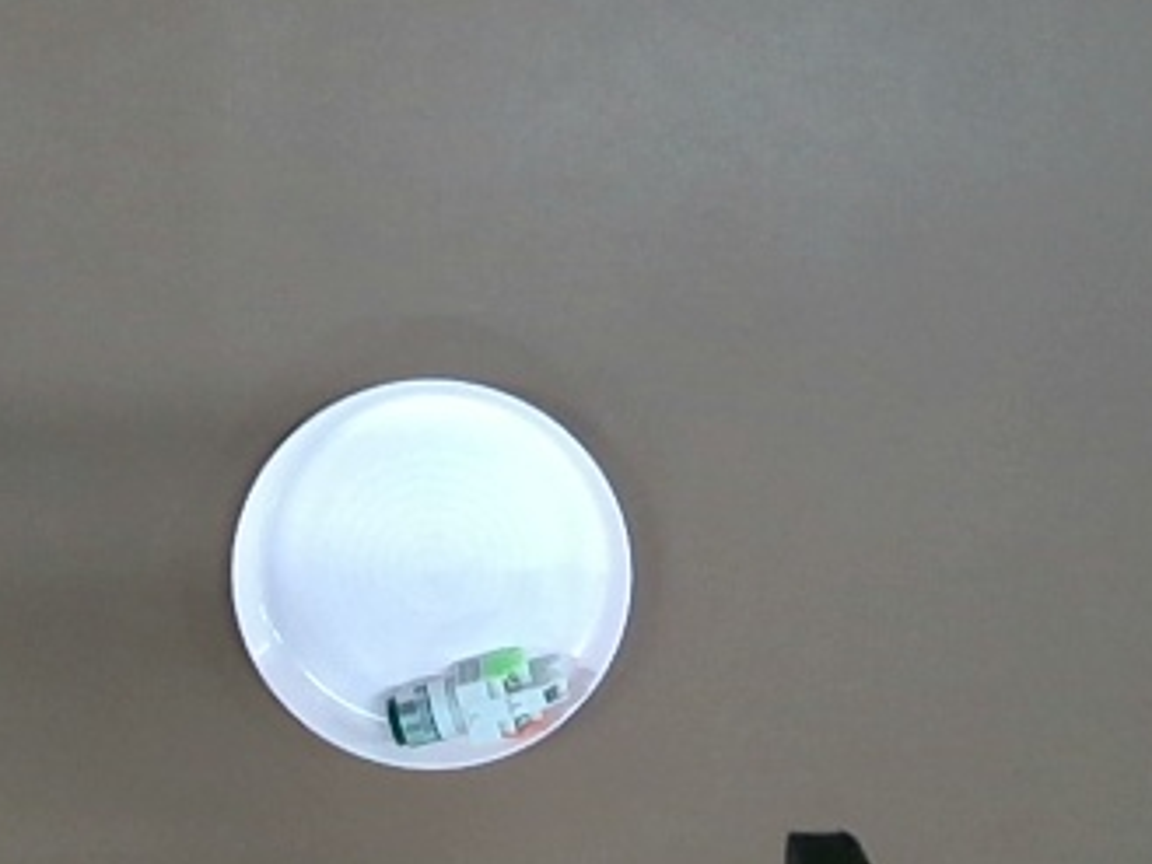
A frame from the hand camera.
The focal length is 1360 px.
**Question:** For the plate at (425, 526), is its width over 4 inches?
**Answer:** Yes

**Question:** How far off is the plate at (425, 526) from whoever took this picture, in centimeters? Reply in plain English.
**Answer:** The depth of the plate at (425, 526) is 63.8 centimeters.

